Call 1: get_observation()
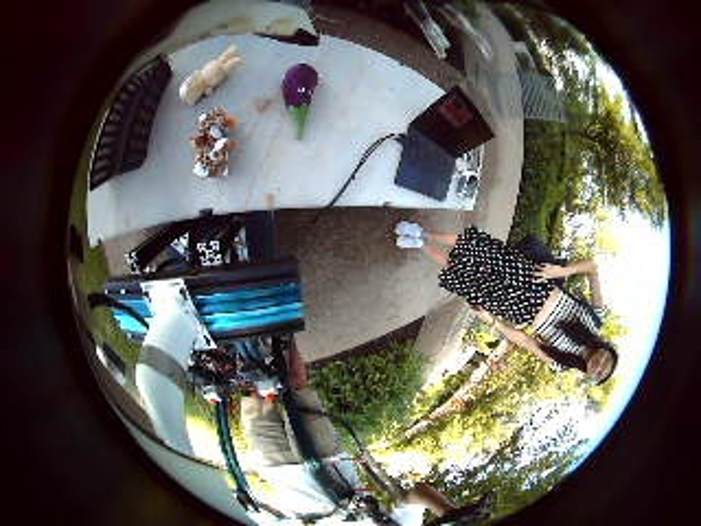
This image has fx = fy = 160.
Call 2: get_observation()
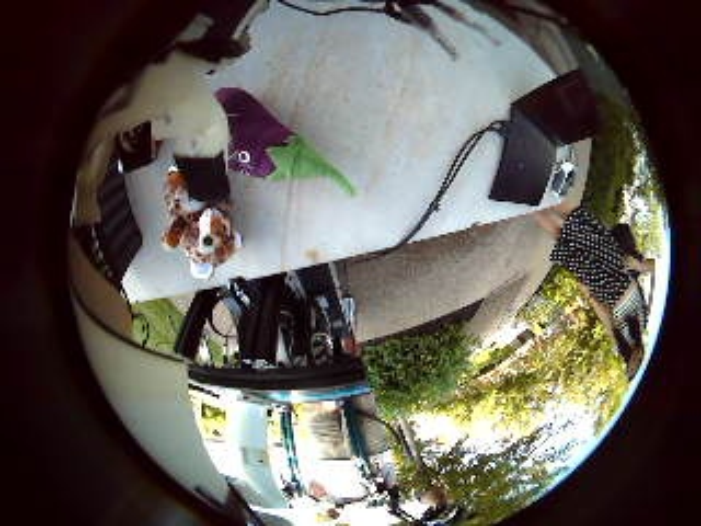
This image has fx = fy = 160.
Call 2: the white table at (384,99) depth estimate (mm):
194
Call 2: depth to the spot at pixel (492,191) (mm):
333
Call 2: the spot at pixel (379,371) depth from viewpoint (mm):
1423
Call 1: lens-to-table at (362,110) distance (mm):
444
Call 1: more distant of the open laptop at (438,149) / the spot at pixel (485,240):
spot at pixel (485,240)
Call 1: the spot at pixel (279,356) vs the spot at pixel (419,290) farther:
spot at pixel (419,290)
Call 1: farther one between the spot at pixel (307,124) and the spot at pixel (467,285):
spot at pixel (467,285)
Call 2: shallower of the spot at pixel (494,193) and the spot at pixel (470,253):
spot at pixel (494,193)
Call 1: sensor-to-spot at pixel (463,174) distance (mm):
778
